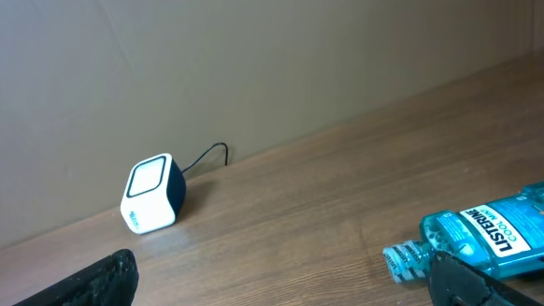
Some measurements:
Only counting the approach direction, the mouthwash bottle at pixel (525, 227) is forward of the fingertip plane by 11.9 centimetres.
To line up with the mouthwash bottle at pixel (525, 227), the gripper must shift right.
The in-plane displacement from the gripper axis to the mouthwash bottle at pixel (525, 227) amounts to 18.9 centimetres right and 7.9 centimetres down.
